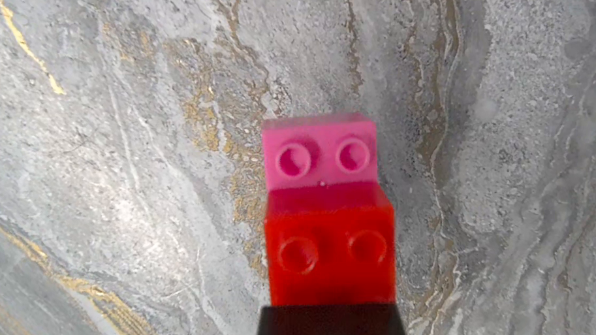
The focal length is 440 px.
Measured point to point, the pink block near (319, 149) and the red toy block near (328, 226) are 2 centimeters apart.
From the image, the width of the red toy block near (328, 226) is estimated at 3 centimeters.
